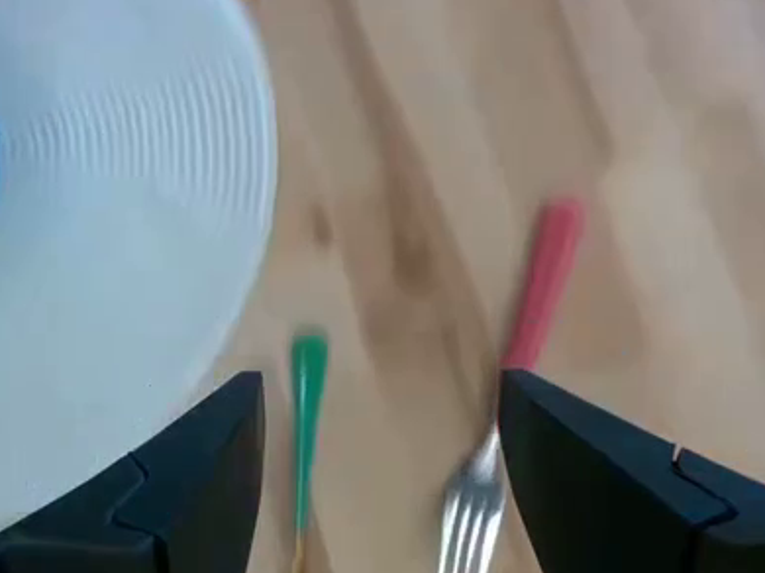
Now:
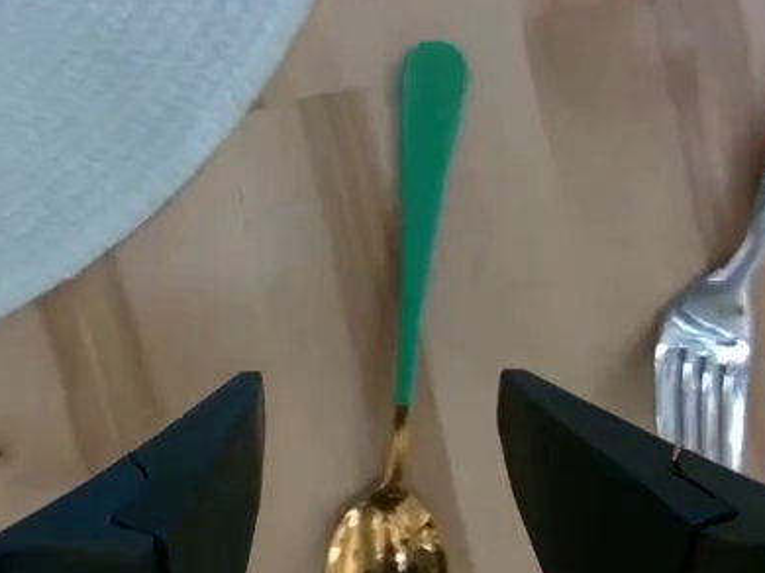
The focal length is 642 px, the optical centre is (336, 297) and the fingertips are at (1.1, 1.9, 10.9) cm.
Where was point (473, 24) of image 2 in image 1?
[330, 314]
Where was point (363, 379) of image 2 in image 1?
[277, 517]
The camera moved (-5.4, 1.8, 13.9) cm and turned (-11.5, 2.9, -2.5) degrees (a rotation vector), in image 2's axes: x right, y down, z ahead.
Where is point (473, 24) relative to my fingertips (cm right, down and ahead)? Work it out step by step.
Same point in image 1: (330, 314)
Lens distortion: small
With the camera's turn undone = (330, 314) rotated by (11.5, -2.9, 2.5) degrees = (299, 183)
Disparity in x = 299 - 473 = -174 px
Pixels from centre = 299 - 336 = -37 px
Depth = (focal length * move right - pixels from centre * move ahead) / disparity = (642 * (-5.4) - (-37) * 13.9) / (-174) = (-3466.8 - (-514.3)) / (-174) = -2952.5 / (-174) = 17.0 cm
Right of the camera = (x - centre x) * depth / focal length = (473 - 336) * 17.0 / 642 = 3.6 cm
Down from the camera = (y - centre y) * depth / focal length = (24 - 297) * 17.0 / 642 = -7.2 cm
Offset = (right, down, depth) - fingertips = (3.6, -7.2, 17.0) - (1.1, 1.9, 10.9) = (2.5, -9.1, 6.1) cm
If I closed now, would that point be between the fingertips? no
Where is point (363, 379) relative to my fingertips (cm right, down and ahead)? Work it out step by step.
Same point in image 1: (277, 517)
Lens distortion: small
With the camera's turn undone = (277, 517) rotated by (11.5, -2.9, 2.5) degrees = (241, 378)
Disparity in x = 241 - 363 = -122 px
Pixels from centre = 241 - 336 = -95 px
Depth = (focal length * move right - pixels from centre * move ahead) / disparity = (642 * (-5.4) - (-95) * 13.9) / (-122) = (-3466.8 - (-1320.5)) / (-122) = -2146.3 / (-122) = 17.6 cm
Right of the camera = (x - centre x) * depth / focal length = (363 - 336) * 17.6 / 642 = 0.7 cm
Down from the camera = (y - centre y) * depth / focal length = (379 - 297) * 17.6 / 642 = 2.2 cm
Offset = (right, down, depth) - fingertips = (0.7, 2.2, 17.6) - (1.1, 1.9, 10.9) = (-0.4, 0.3, 6.7) cm
If I closed now, would that point be between the fingertips? no
